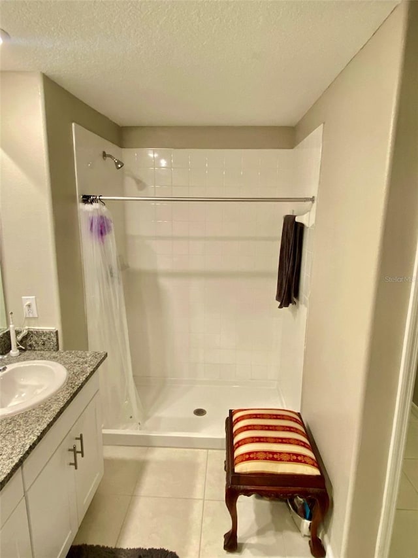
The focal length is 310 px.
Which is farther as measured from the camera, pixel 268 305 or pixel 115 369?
pixel 268 305

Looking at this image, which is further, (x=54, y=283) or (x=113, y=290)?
(x=113, y=290)

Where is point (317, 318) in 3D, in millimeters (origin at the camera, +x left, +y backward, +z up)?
(-618, -1775, -227)

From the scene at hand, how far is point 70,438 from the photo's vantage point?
140 cm

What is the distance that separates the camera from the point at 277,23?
3.62 feet

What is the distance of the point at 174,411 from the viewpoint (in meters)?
2.66

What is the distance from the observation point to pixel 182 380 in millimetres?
3012

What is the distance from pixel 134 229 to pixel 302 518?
7.67 ft

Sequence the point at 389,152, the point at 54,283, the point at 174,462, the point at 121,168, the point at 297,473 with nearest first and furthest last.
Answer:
the point at 389,152, the point at 297,473, the point at 54,283, the point at 174,462, the point at 121,168

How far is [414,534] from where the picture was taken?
1587mm

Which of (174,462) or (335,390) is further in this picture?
(174,462)

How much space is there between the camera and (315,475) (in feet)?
4.83

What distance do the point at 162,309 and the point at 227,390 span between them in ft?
3.20

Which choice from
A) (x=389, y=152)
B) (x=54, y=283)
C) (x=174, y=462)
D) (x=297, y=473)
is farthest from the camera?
(x=174, y=462)

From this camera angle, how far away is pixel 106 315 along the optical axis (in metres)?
2.13

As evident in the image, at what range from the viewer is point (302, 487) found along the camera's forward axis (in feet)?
4.75

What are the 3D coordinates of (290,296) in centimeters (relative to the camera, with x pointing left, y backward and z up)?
(-61, -234, -13)

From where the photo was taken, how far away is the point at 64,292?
182cm

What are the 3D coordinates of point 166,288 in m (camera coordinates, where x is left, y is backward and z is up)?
(0.39, -2.87, -0.09)

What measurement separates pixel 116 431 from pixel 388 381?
1849 millimetres

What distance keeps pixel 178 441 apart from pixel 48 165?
1.94 metres

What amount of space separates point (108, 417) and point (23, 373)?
0.89 meters

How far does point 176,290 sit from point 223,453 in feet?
4.47
